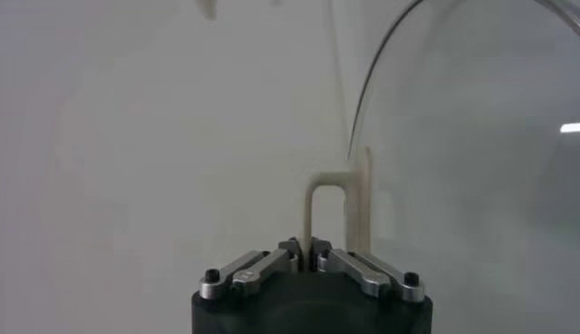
### Estimate how far from the lens the point at (166, 41) is.
(a) 0.54 meters (b) 0.82 meters (c) 1.27 meters (d) 1.95 meters
(a) 0.54 meters

### Give me the depth of the point at (14, 25).
(a) 0.51 meters (b) 0.96 meters
(a) 0.51 meters

### Guess how far the point at (209, 73) is from the lens.
(a) 0.29 meters (b) 0.55 meters (c) 0.08 meters (d) 0.15 meters
(b) 0.55 meters

### How much larger is the depth of the point at (184, 179) than that of the point at (413, 141)?
(a) 0.12 meters (b) 0.37 meters (c) 0.07 meters (d) 0.22 meters
(d) 0.22 meters

### Say the depth of the point at (242, 15).
(a) 0.54 meters (b) 0.80 meters (c) 0.37 meters
(a) 0.54 meters

### Less than 0.17 meters between the lens and the point at (476, 161)?
(a) No (b) Yes
(a) No

